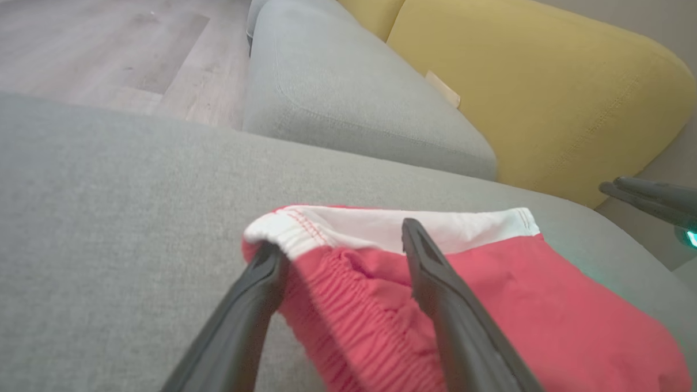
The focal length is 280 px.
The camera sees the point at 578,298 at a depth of 20.9 centimetres.
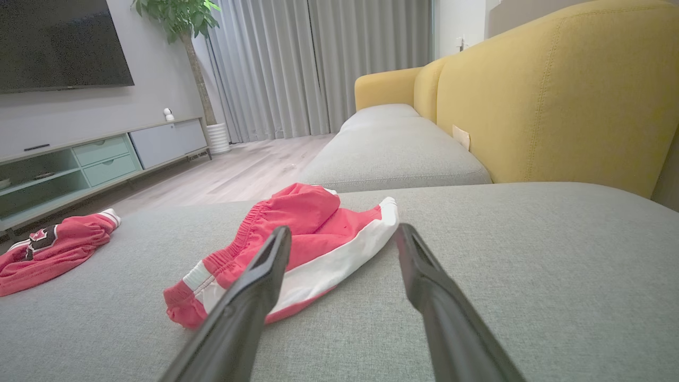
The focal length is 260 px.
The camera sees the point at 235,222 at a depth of 43.6 centimetres.
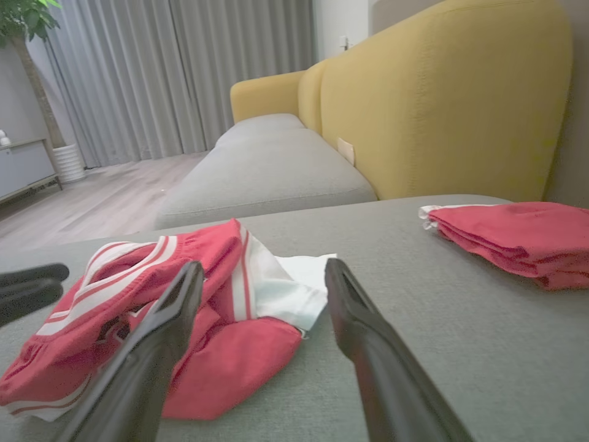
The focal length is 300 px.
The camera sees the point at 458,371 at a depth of 21.2 centimetres.
